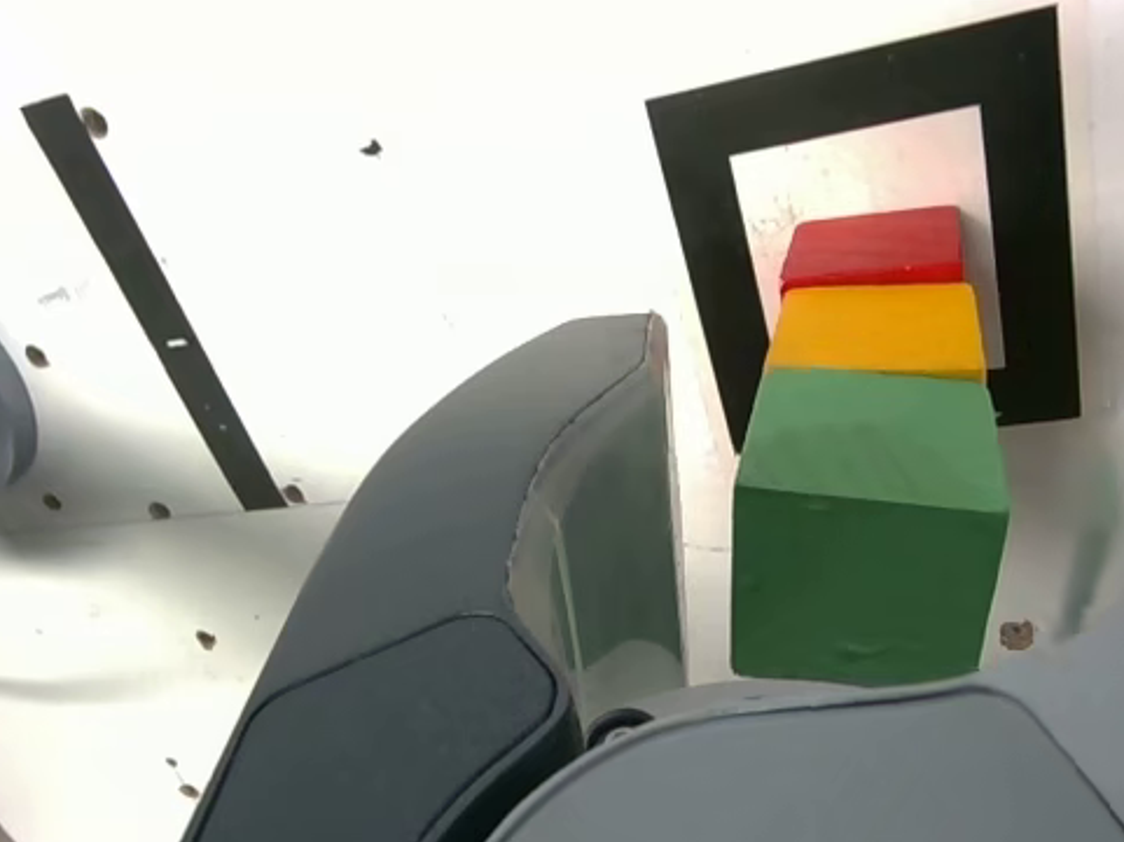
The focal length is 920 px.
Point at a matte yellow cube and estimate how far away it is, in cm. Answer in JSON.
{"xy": [919, 330], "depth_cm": 17.6}
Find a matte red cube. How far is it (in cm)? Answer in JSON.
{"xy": [886, 249], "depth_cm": 20.9}
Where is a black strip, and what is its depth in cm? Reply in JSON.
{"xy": [66, 143], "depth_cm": 27.6}
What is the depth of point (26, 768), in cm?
47.2
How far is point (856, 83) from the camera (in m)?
0.218
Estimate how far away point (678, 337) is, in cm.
26.2
